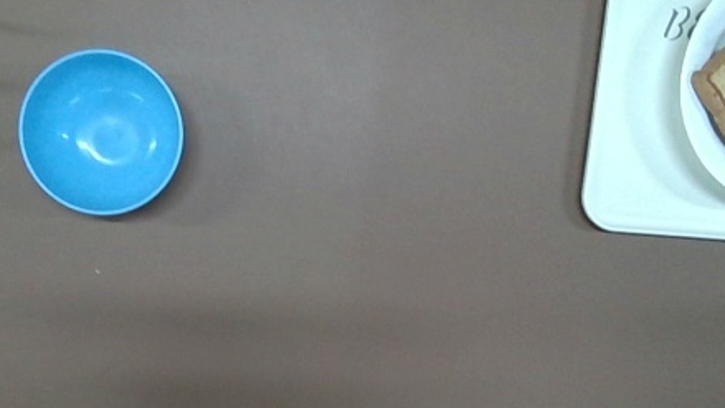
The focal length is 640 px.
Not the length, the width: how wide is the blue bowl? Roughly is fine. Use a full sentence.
In reality, the blue bowl is 14 cm wide.

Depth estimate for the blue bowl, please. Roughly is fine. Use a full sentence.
The camera is separated from the blue bowl by 56 cm.

